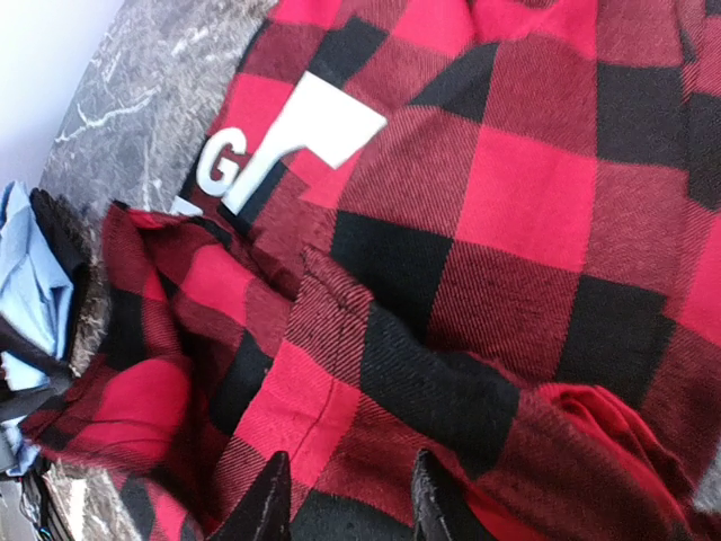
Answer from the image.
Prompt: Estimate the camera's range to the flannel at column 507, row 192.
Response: It's 0.103 metres away.

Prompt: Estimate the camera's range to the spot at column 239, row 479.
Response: It's 0.115 metres away.

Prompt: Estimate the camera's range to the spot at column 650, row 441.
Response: It's 0.065 metres away.

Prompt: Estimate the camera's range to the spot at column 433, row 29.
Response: It's 0.126 metres away.

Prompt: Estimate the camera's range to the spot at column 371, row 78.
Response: It's 0.142 metres away.

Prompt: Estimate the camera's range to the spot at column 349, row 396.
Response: It's 0.096 metres away.

